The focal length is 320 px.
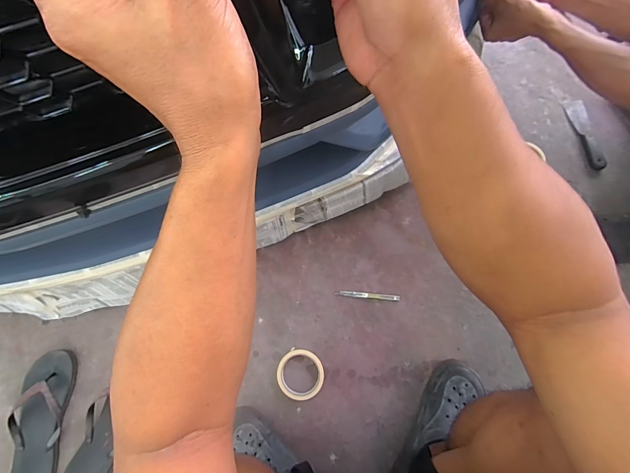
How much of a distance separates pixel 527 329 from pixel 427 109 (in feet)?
0.615

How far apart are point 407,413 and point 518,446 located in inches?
14.19

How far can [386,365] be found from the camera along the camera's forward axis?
0.695 m

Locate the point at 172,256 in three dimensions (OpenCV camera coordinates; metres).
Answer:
(-0.082, 0.012, 0.181)

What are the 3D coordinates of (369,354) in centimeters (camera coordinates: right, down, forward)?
(11.4, 25.3, 70.2)

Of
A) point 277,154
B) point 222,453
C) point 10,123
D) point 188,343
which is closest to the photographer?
point 188,343

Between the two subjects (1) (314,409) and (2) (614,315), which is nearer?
(2) (614,315)

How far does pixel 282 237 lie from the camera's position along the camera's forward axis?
2.331 ft

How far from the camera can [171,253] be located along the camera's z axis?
18.0 centimetres

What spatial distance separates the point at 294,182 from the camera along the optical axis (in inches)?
22.20

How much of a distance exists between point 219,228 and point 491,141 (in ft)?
0.547

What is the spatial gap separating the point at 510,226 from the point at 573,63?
569 millimetres

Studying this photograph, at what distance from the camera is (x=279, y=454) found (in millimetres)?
603

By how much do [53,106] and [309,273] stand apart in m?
0.548

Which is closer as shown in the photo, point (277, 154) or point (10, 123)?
point (10, 123)

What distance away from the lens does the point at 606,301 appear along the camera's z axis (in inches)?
9.02

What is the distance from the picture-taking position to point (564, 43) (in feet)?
1.859

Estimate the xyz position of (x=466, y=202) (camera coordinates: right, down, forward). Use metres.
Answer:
(0.099, -0.022, 0.218)

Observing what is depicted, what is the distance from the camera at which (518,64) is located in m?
0.900

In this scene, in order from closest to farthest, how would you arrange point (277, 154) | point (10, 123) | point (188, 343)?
1. point (188, 343)
2. point (10, 123)
3. point (277, 154)

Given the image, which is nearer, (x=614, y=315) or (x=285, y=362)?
(x=614, y=315)

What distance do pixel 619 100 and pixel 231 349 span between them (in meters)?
0.757

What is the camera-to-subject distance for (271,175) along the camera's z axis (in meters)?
0.547
